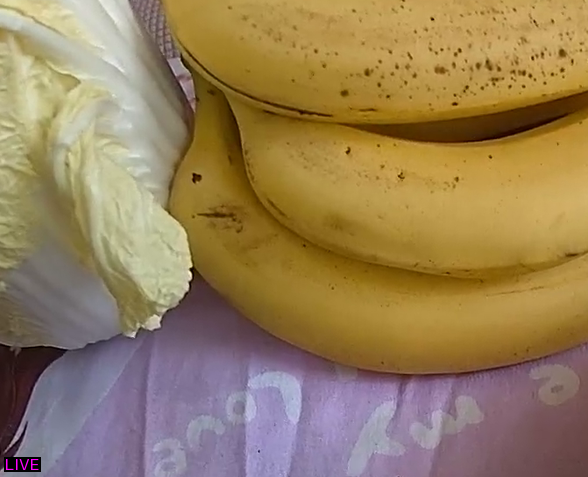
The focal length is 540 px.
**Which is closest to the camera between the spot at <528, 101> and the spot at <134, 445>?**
spot at <528, 101>

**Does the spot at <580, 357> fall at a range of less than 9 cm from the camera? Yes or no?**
No

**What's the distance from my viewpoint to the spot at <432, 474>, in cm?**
14.5

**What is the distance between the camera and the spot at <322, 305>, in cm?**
15.8

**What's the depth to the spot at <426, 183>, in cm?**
13.5

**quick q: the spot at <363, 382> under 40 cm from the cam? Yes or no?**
Yes

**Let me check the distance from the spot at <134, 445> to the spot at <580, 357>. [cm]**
15.7

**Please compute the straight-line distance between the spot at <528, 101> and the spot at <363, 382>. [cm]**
10.2

